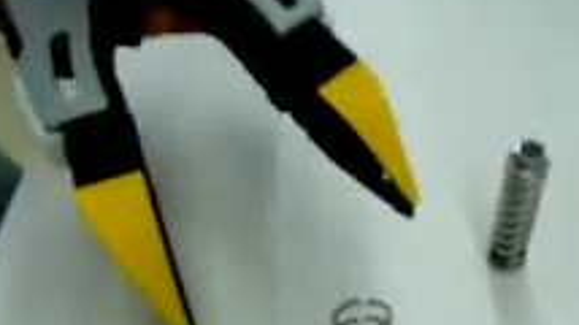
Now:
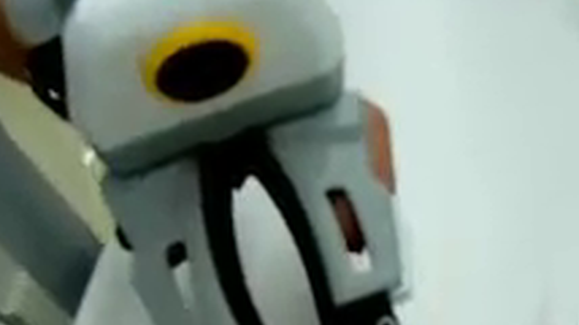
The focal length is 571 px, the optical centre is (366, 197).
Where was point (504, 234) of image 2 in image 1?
[431, 114]
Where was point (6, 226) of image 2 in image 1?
out of view
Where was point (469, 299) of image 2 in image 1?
hidden
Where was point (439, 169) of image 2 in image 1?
hidden
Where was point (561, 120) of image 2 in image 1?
[487, 16]
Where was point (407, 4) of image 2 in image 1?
out of view
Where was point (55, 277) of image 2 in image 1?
out of view
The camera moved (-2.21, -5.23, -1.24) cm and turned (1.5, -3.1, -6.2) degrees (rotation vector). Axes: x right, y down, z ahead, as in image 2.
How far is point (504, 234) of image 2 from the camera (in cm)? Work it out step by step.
Same point in image 1: (431, 114)
Lens distortion: small
Corrected for the turn = (431, 114) rotated by (-1.5, 3.1, 6.2) degrees = (470, 138)
Parallax in y = 138 - 234 = -96 px
Pixels from centre = 138 - 197 = -59 px
Depth = (focal length * move down - pixels from centre * move ahead) / parallax = (571 * (-5.23) - (-59) * (-1.24)) / (-96) = (-2986.33 - 73.16) / (-96) = -3059.49 / (-96) = 31.9 cm
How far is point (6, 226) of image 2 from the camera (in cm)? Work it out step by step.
Same point in image 1: out of view, so can't triangulate
Estimated depth: about 25.7 cm
